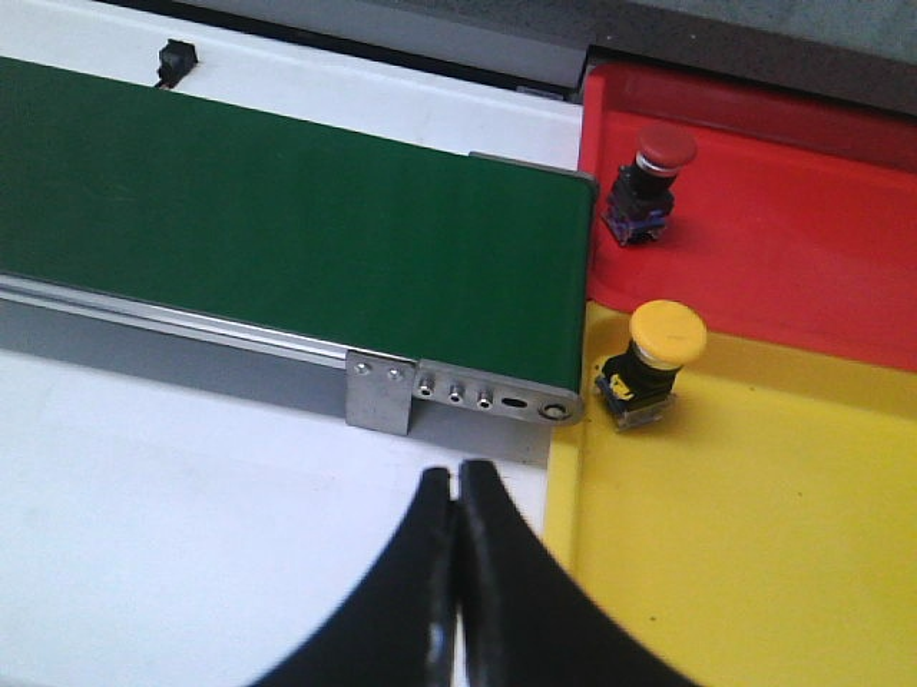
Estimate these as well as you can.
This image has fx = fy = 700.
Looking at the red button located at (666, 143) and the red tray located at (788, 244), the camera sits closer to the red button.
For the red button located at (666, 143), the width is thirty-four millimetres.
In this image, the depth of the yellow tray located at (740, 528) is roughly three hundred sixty-eight millimetres.
